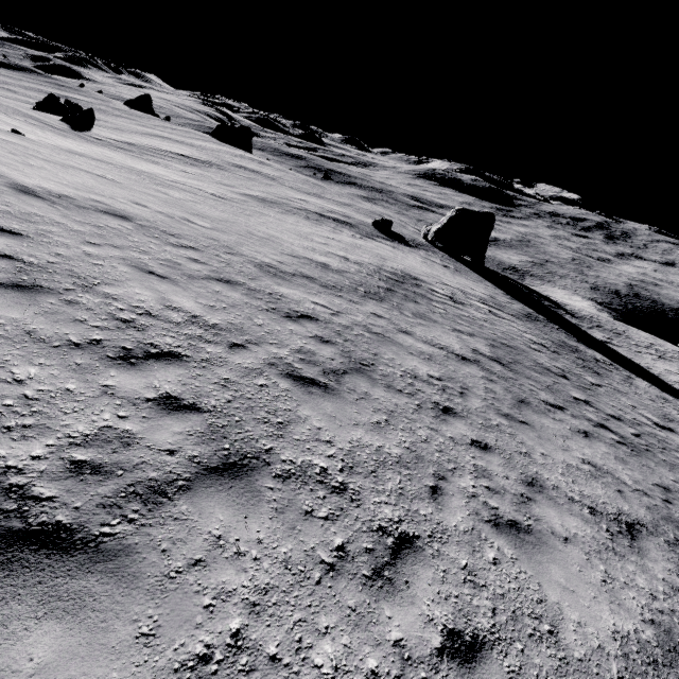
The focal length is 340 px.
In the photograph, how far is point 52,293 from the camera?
5.11m

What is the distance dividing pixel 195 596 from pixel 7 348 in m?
3.50

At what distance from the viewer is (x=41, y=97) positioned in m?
71.0

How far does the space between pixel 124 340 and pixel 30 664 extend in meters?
3.71

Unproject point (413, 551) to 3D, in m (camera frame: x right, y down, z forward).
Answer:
(0.90, 2.59, 4.15)

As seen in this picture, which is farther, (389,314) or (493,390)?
(389,314)

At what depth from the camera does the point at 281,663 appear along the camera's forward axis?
2652 millimetres

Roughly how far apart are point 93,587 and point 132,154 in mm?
36736

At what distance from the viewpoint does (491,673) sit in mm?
3338

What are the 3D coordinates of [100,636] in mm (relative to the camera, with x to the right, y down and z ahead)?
(-1621, 2010, 2301)

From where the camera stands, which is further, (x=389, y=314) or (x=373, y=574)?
(x=389, y=314)

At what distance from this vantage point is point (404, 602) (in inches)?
140

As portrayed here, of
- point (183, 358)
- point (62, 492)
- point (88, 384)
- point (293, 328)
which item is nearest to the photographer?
point (62, 492)

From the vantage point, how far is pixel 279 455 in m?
4.44

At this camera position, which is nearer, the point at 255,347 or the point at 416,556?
the point at 416,556

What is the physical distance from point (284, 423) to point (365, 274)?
12.9 metres

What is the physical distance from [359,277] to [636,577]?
12.9 metres

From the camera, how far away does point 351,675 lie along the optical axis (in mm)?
2812

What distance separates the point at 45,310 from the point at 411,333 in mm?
9389

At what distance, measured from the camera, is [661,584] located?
579 centimetres

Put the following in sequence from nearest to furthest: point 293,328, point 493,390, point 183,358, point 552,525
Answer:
point 183,358 < point 552,525 < point 293,328 < point 493,390

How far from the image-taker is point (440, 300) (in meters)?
18.4

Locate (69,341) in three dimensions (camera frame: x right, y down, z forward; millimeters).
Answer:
(-3523, 21, 4430)
